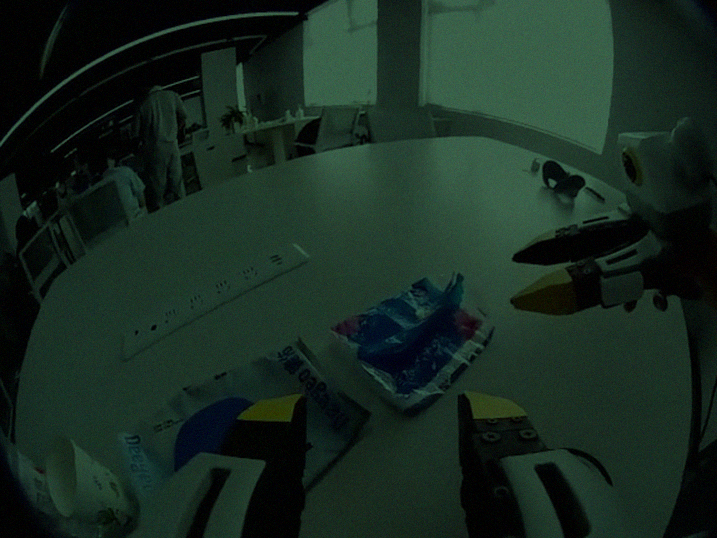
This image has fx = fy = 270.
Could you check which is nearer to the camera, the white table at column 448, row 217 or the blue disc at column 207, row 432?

The blue disc.

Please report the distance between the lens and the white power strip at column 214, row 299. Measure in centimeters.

29.8 centimetres.

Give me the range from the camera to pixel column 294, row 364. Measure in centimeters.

20.5 centimetres.

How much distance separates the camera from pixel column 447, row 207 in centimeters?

48.3 centimetres.

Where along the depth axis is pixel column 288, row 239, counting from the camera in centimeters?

40.3 centimetres.

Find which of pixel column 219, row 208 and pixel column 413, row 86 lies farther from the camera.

Pixel column 413, row 86.

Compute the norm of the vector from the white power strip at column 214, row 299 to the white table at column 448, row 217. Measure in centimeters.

39.4 centimetres.

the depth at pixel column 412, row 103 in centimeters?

227.4 centimetres.

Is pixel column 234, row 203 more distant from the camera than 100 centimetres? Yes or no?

No.

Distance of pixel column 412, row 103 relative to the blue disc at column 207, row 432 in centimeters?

286.8 centimetres.

